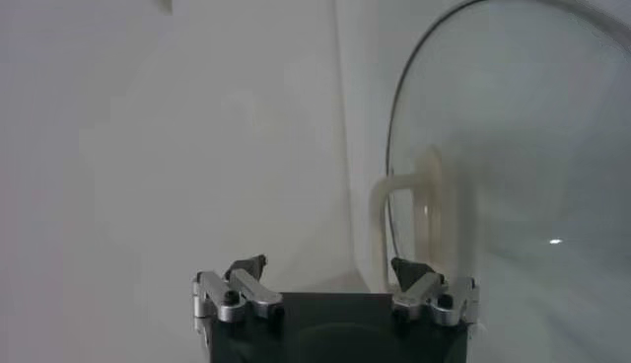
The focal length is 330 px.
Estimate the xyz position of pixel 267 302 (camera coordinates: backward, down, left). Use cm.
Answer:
(-15.1, 5.5, 2.3)

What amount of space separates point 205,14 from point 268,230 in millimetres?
359

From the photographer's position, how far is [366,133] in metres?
0.43

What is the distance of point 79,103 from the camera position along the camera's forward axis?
49.1 cm

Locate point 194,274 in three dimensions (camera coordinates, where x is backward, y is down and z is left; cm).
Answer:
(-58.3, 16.5, 22.0)

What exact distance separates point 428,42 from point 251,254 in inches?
18.25

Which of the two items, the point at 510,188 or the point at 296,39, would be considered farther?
the point at 296,39

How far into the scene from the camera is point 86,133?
50.3 cm

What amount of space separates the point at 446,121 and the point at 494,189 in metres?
0.06

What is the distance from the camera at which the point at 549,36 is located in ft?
0.46

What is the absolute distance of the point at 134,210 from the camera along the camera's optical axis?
543mm

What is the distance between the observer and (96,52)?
0.48m

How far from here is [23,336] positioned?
576 mm

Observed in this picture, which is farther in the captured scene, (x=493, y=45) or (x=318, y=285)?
(x=318, y=285)

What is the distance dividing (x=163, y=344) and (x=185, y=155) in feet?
1.21

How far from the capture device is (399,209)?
328 mm

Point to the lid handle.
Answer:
(380, 212)

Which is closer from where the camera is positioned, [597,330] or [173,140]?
[597,330]
